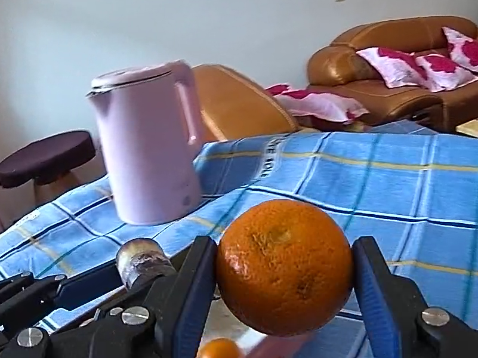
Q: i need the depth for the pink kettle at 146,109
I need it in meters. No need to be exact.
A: 0.46 meters
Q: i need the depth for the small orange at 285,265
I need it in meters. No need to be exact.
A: 0.10 meters
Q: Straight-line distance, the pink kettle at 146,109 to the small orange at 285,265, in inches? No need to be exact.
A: 16 inches
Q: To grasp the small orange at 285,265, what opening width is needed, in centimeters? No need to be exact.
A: 4 centimeters
